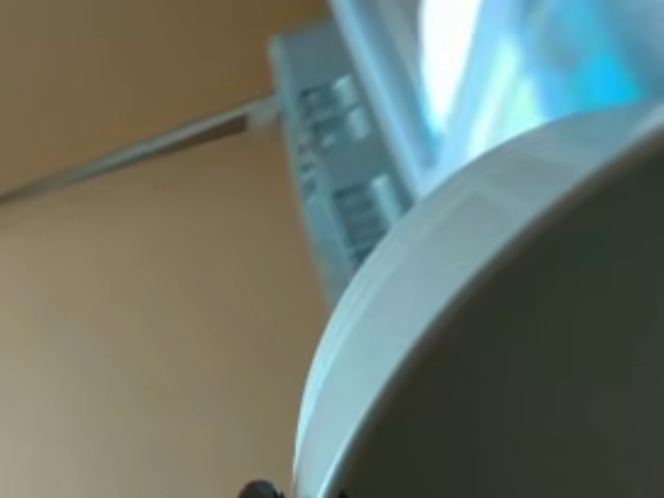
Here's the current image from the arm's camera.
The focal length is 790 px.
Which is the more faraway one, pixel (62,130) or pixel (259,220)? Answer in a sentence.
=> Out of pixel (62,130) and pixel (259,220), the one further from the camera is pixel (259,220).
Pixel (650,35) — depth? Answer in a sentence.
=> The distance between the lens and pixel (650,35) is 27.4 centimeters.
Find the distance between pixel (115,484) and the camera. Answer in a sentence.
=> The range from the camera to pixel (115,484) is 117.1 centimeters.
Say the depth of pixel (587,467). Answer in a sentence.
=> Judging by eye, pixel (587,467) is 14.1 centimeters from the camera.
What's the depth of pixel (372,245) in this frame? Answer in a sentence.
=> Seen from the camera, pixel (372,245) lies at a depth of 63.4 centimeters.
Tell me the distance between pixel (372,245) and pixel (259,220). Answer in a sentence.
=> Measured point to point, pixel (372,245) and pixel (259,220) are 66.5 centimeters apart.
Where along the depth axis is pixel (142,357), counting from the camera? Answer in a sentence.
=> Pixel (142,357) sits 121.3 centimeters from the camera.
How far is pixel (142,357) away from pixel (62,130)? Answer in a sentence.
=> Between pixel (142,357) and pixel (62,130), the distance is 42.9 centimeters.
